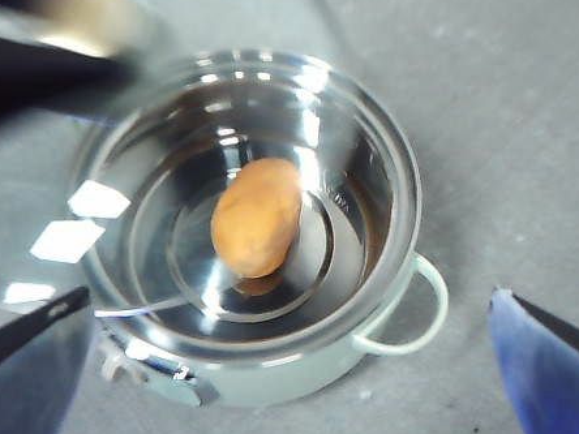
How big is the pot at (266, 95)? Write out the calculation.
Real size ~ 25.3 cm
Edges: (224, 53), (287, 399)
Size in pixels = sqrt((287 - 224)**2 + (399 - 53)**2) = 352 px
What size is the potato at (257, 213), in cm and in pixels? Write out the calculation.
Real size ~ 9.1 cm
Edges: (233, 271), (281, 159)
Size in pixels = sqrt((281 - 233)**2 + (271 - 159)**2) = 122 px
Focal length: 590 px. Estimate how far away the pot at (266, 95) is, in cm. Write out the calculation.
Depth = focal length * real size / size in pixels = 590 * 25.3 / 352 = 42.4 cm
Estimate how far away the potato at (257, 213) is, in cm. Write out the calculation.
Depth = focal length * real size / size in pixels = 590 * 9.1 / 122 = 44.0 cm
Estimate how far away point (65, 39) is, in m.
0.235
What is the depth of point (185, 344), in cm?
35.1
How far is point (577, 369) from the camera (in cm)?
9.9
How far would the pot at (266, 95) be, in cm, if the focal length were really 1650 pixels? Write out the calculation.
Depth = focal length * real size / size in pixels = 1650 * 25.3 / 352 = 118.6 cm
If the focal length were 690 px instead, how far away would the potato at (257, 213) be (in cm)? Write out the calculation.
Depth = focal length * real size / size in pixels = 690 * 9.1 / 122 = 51.5 cm
